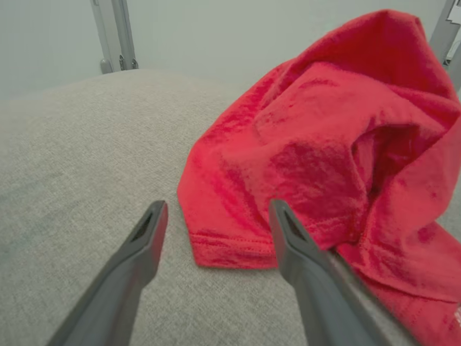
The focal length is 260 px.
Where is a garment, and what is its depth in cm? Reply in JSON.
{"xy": [337, 139], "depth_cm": 13.3}
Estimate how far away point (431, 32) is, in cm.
44.1
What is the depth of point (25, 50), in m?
0.84
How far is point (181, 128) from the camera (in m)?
0.31
